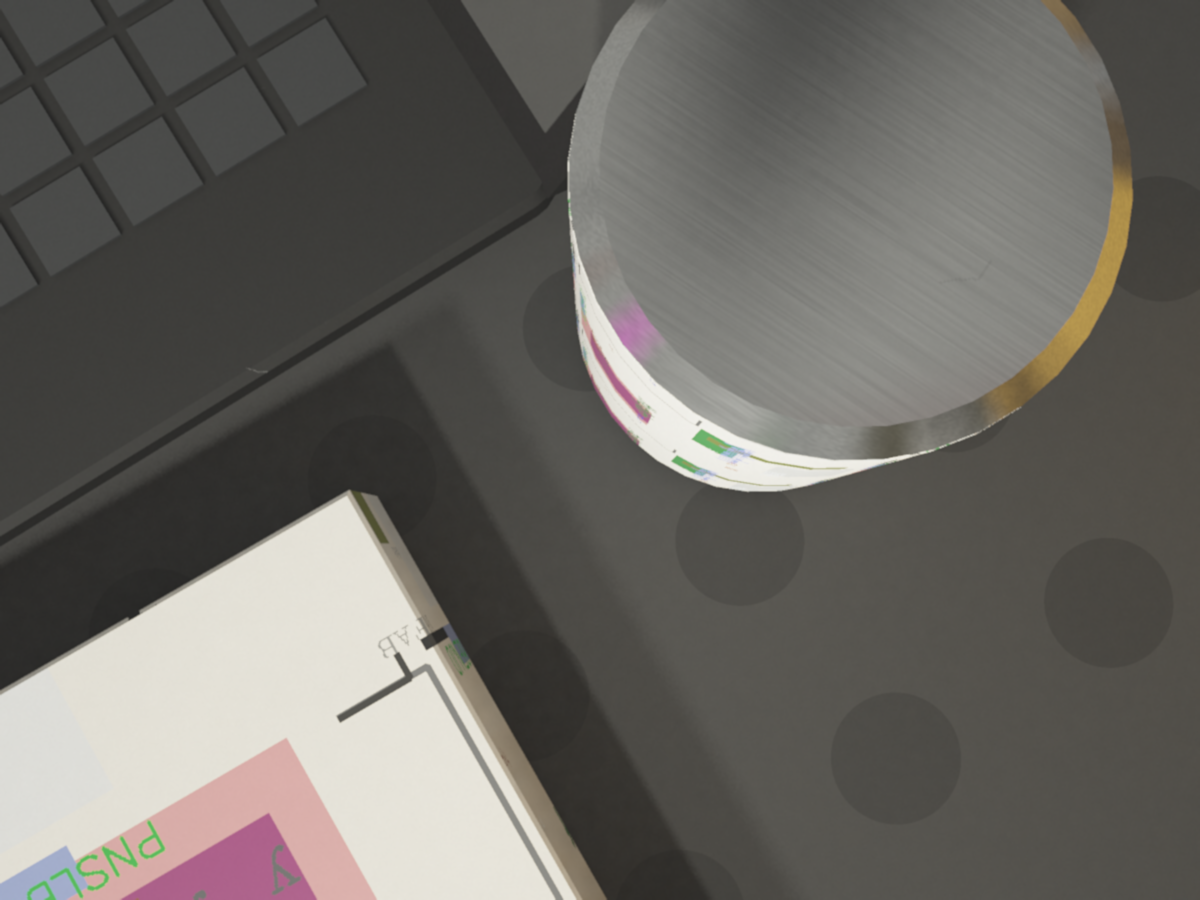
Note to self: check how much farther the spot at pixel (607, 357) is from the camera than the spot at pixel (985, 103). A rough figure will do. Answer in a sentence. It's 3 cm farther away.
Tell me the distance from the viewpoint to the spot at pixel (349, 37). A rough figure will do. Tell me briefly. 28 cm, roughly.
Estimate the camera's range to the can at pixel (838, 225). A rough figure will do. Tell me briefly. Somewhere near 18 cm.
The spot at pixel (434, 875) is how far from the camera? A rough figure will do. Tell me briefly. 25 cm from the camera.
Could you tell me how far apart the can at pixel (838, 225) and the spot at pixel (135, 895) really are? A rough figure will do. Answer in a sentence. I get 17 cm.
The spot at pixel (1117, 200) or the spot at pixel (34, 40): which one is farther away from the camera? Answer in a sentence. The spot at pixel (34, 40) is deeper.
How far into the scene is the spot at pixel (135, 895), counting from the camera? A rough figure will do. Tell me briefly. Around 25 cm.
